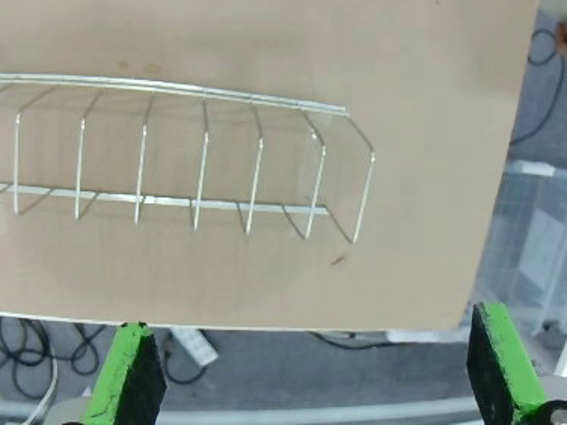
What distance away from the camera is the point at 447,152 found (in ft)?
1.500

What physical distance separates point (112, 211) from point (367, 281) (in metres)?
0.230

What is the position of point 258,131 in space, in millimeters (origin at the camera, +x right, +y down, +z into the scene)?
(-20, -63, 425)

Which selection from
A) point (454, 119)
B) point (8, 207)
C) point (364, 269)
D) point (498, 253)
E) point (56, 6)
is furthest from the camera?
point (498, 253)

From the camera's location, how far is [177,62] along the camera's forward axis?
39.8 centimetres

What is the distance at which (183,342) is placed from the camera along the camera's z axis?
149.6 cm

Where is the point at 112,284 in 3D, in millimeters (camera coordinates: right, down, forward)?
(-147, 61, 452)

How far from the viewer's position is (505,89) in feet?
1.456

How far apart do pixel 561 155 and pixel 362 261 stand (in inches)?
48.49

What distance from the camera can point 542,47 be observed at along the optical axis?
52.11 inches

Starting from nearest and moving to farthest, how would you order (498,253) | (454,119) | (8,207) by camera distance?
1. (8,207)
2. (454,119)
3. (498,253)

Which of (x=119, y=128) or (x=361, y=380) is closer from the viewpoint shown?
(x=119, y=128)

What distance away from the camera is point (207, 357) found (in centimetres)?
152.2

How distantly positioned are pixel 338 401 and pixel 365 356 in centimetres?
18.7

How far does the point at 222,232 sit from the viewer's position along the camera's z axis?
45.1 centimetres

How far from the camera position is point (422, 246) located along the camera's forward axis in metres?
0.487

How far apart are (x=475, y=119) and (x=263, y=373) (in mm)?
1291

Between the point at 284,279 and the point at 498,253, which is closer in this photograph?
the point at 284,279

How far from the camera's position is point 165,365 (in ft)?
5.011

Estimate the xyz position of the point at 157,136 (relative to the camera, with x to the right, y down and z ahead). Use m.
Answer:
(-0.098, -0.058, 0.415)

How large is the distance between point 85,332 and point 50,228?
113.1cm

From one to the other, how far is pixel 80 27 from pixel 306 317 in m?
0.312

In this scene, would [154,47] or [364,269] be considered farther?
[364,269]
